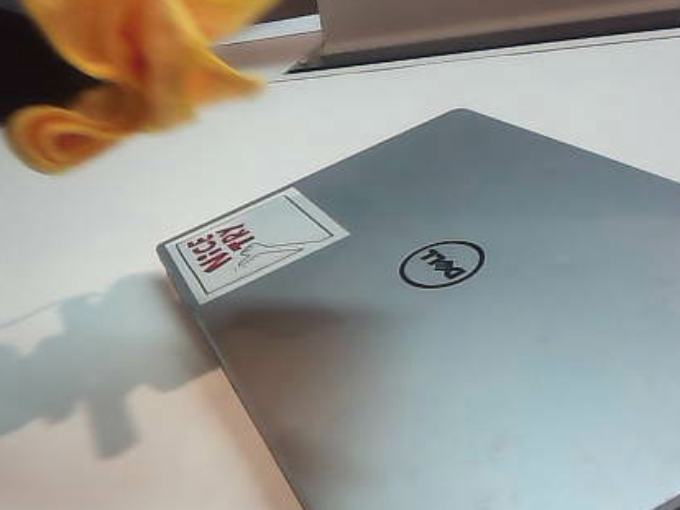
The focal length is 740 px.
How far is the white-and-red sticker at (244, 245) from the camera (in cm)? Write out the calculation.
Real size ≈ 9.1 cm
Edge pixels: (181, 275), (321, 210)
Size in the image = √((321 - 181)² + (275 - 210)²) = 154 px
Depth = focal length · real size / size in the image = 740 · 9.1 / 154 = 43.7 cm
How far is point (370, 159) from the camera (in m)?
0.479
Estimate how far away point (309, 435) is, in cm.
28.5
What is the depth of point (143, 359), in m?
0.401
